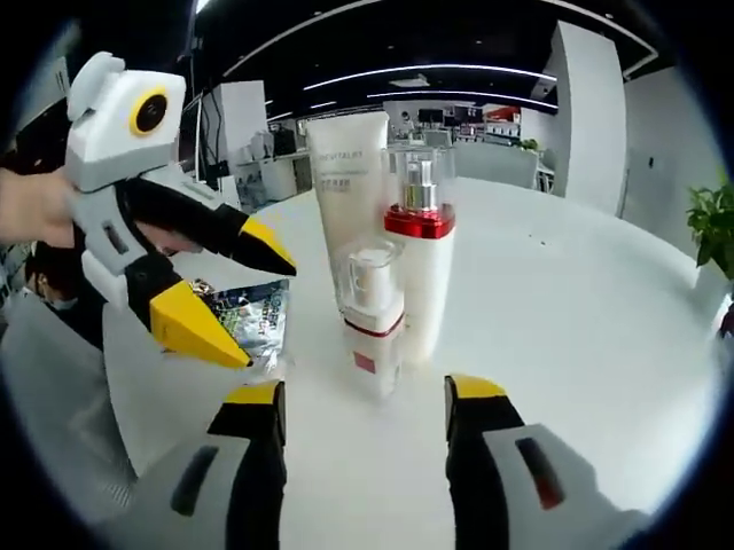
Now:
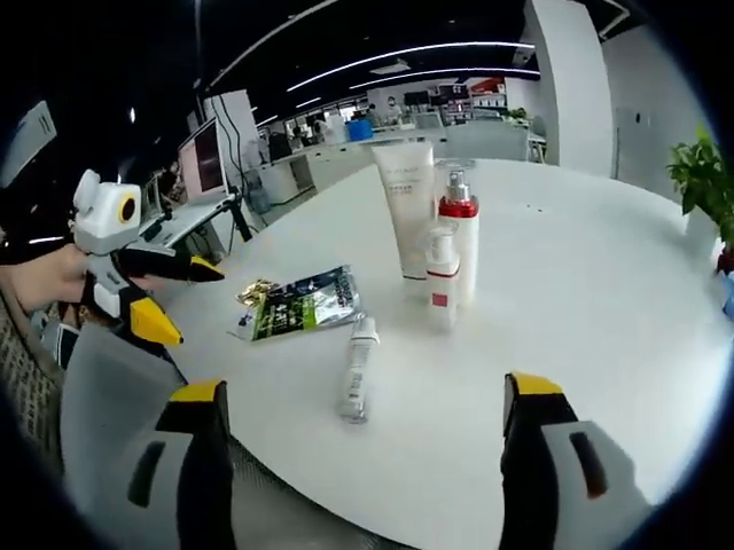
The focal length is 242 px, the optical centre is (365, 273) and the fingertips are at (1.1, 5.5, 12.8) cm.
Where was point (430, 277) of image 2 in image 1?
[352, 329]
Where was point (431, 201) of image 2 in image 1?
[377, 206]
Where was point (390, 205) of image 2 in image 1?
[321, 209]
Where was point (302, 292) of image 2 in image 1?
[229, 304]
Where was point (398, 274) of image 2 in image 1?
[334, 304]
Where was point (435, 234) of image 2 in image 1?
[358, 263]
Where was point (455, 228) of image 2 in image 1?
[398, 252]
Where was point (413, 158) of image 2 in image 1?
[356, 137]
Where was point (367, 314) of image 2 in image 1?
[285, 351]
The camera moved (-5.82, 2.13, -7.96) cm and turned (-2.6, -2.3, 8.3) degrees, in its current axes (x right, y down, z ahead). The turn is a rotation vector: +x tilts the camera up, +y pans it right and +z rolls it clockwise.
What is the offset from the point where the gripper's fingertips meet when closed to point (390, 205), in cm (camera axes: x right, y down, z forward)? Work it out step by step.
Match in image 1: (321, 209)
Lens distortion: small
Corrected for the turn = (321, 209) rotated by (2.6, 2.3, -8.3) degrees = (321, 204)
Shift in x = 321 - 390 = -69 px
Pixels from centre = 321 - 365 = -44 px
Depth = (focal length · move right - pixels from centre · move ahead) / shift = (242 · (-5.82) - (-44) · (-7.96)) / (-69) = (-1408.44 - 350.24) / (-69) = -1758.68 / (-69) = 25.5 cm
Right of the camera ≈ 2.8 cm
Down from the camera ≈ -7.4 cm
From the fingertips = (right, down, depth) - fingertips = (2.8, -7.4, 25.5) - (1.1, 5.5, 12.8) = (1.7, -12.9, 12.7) cm
Between the fingers? no
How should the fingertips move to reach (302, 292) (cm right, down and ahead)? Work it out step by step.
Match in image 1: (229, 304)
Lens distortion: too large to triangulate
Estimated depth ≈ 36.0 cm
Right of the camera ≈ -9.6 cm
Down from the camera ≈ 2.9 cm
From the fingertips = (right, down, depth) - fingertips = (-9.6, 2.9, 36.0) - (1.1, 5.5, 12.8) = (-10.7, -2.6, 23.2) cm
Between the fingers? no
